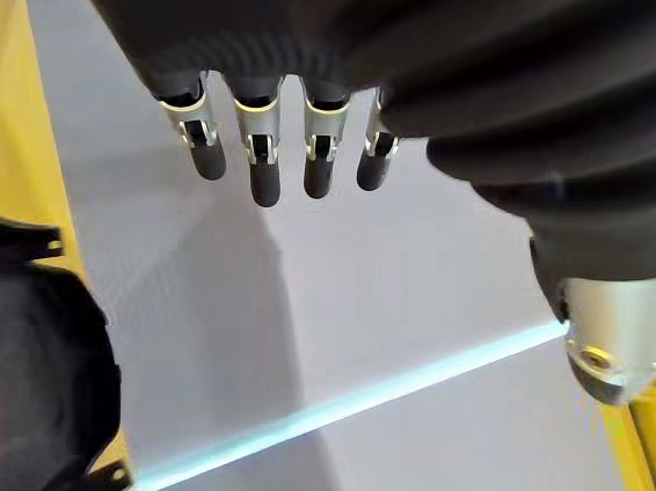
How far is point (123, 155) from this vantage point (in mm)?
716

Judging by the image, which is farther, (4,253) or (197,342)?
(197,342)

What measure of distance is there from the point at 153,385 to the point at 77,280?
19.95 inches

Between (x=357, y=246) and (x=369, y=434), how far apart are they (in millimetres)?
400

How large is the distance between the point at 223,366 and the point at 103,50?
711mm

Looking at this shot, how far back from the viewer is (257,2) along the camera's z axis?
6.2cm

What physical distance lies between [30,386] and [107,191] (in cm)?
63.0

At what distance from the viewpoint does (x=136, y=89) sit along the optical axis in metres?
0.75

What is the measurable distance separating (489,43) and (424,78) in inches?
0.52

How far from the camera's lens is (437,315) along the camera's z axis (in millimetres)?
822

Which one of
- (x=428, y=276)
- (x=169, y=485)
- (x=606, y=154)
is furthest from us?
(x=428, y=276)

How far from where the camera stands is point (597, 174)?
0.216 ft

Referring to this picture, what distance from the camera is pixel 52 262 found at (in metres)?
0.27

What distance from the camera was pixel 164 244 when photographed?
0.70 m

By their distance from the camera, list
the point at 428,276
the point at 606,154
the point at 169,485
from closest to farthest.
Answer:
the point at 606,154, the point at 169,485, the point at 428,276

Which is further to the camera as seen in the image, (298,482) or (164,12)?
(298,482)

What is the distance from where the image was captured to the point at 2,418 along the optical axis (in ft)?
0.47

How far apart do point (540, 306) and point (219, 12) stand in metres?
1.03

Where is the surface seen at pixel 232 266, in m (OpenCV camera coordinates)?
(-0.199, 0.045, 0.726)

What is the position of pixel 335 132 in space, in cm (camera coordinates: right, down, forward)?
(0.3, -5.3, 16.3)

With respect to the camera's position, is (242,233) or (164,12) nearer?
(164,12)

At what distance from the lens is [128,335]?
653mm

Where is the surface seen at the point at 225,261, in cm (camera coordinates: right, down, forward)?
(-21.3, 3.3, 72.5)
